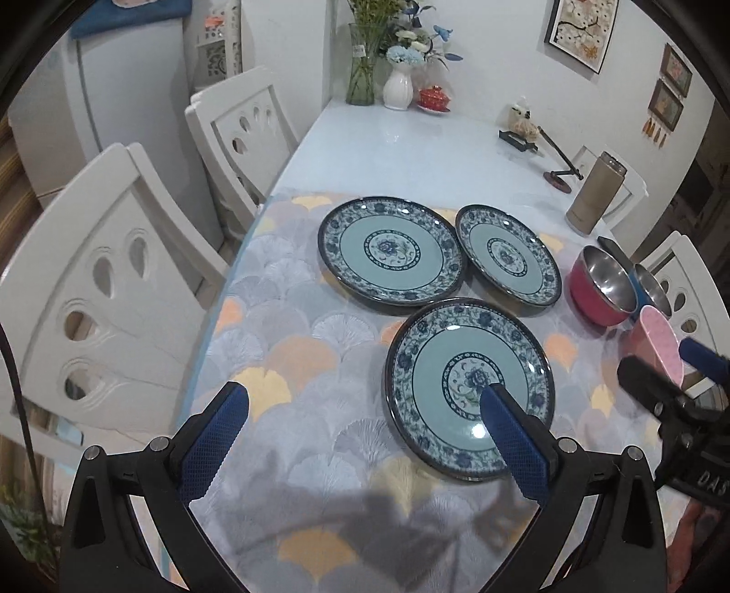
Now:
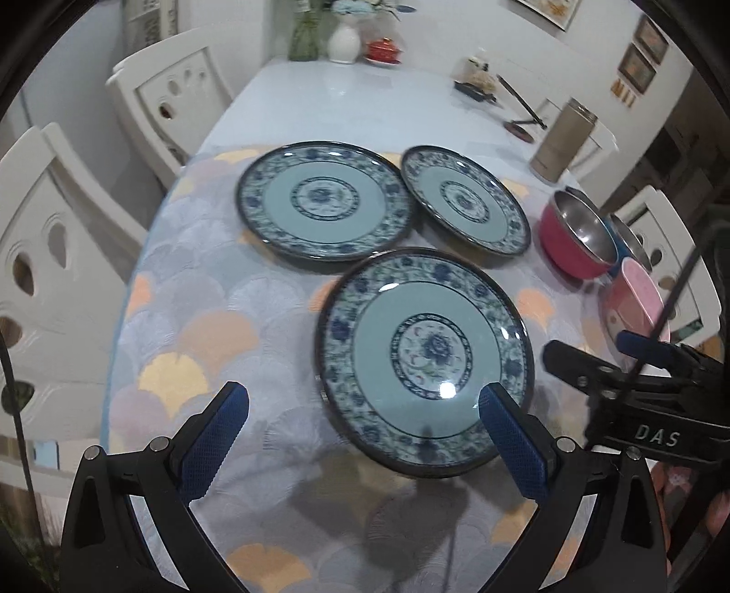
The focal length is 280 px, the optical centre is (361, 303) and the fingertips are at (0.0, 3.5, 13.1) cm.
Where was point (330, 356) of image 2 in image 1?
[396, 380]
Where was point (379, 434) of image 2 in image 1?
[429, 444]
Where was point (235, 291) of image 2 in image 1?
[319, 322]
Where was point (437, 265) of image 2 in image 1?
[482, 313]
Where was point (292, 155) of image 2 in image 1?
[363, 208]
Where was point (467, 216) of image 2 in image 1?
[508, 270]
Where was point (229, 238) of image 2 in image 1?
[312, 277]
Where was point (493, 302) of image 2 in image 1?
[525, 345]
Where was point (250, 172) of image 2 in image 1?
[328, 220]
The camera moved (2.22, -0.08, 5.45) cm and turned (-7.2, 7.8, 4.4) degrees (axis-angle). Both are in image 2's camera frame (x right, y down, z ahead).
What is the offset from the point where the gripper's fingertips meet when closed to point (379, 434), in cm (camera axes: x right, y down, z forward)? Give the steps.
Match in image 1: (429, 444)
Lens distortion: too large to triangulate
Depth by eye ≈ 16.6 cm
Right of the camera ≈ 1.2 cm
Down from the camera ≈ 8.4 cm
From the fingertips = (right, down, depth) - fingertips = (1.2, 8.4, 16.6) - (0.0, 3.5, 13.1) = (1.2, 4.9, 3.5) cm
Between the fingers? no
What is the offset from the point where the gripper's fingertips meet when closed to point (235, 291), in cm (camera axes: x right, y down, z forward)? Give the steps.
Match in image 1: (319, 322)
Lens distortion: too large to triangulate
Depth by eye ≈ 20.2 cm
Right of the camera ≈ -9.8 cm
Down from the camera ≈ -1.0 cm
From the fingertips = (right, down, depth) - fingertips = (-9.8, -1.0, 20.2) - (0.0, 3.5, 13.1) = (-9.8, -4.5, 7.1) cm
Between the fingers? no
